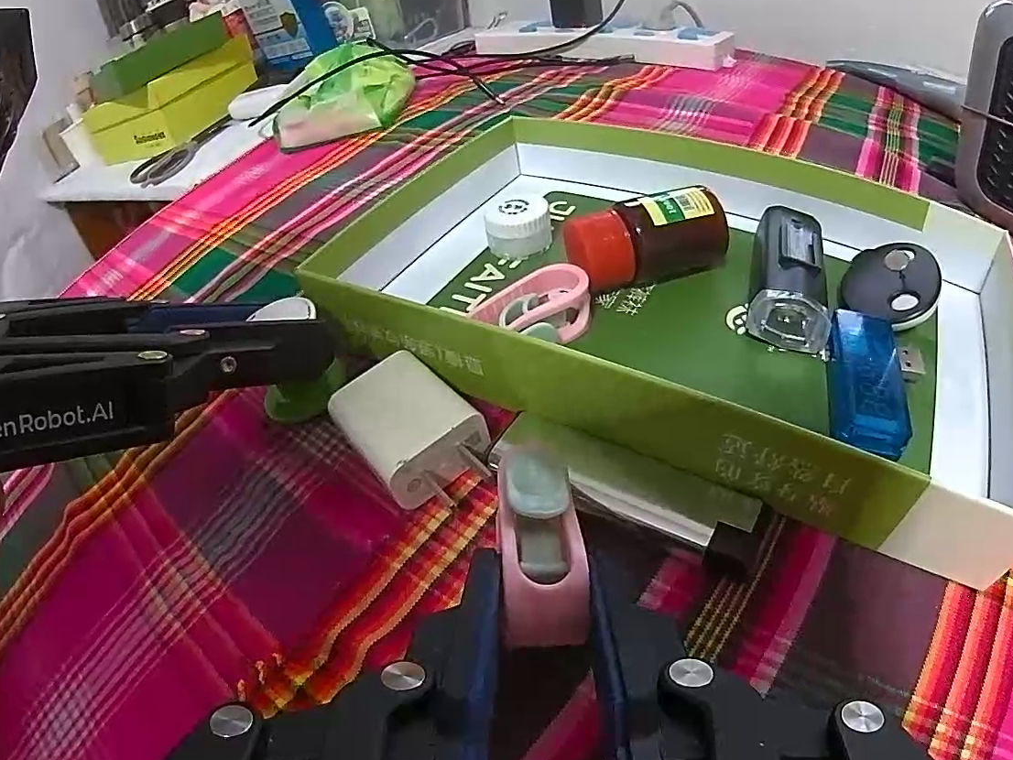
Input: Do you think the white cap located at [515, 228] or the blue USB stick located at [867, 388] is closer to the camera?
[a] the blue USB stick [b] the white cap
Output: [a] the blue USB stick
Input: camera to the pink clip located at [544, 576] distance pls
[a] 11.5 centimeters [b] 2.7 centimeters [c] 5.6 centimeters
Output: [a] 11.5 centimeters
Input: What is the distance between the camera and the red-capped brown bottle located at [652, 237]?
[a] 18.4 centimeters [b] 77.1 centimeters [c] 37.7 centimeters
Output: [a] 18.4 centimeters
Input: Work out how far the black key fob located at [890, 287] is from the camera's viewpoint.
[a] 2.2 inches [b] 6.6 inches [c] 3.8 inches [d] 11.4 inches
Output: [b] 6.6 inches
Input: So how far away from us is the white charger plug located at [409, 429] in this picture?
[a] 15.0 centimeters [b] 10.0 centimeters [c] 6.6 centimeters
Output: [a] 15.0 centimeters
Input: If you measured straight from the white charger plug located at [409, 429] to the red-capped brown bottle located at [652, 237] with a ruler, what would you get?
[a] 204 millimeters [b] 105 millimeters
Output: [b] 105 millimeters
